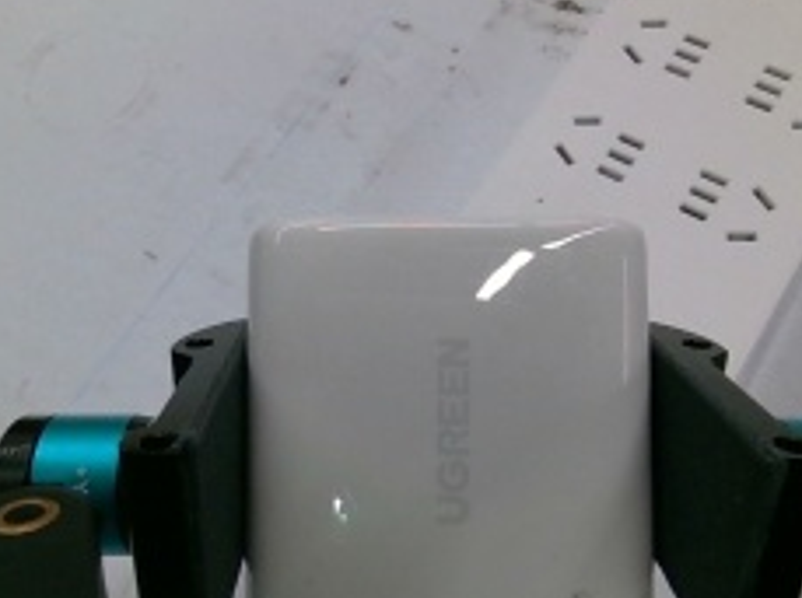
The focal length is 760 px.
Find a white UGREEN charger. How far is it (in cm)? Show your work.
Position in the image: (450, 337)
Edges: (253, 437), (646, 437)
Apparent span = 646 - 253 = 393 px
Actual span ≈ 4.0 cm
Distance = focal length · actual span / apparent span = 760 · 4.0 / 393 = 7.7 cm
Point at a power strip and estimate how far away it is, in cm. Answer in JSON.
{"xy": [695, 134], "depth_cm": 21.8}
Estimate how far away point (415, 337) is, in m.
0.08
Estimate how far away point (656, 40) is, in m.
0.23
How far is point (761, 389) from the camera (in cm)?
21.8
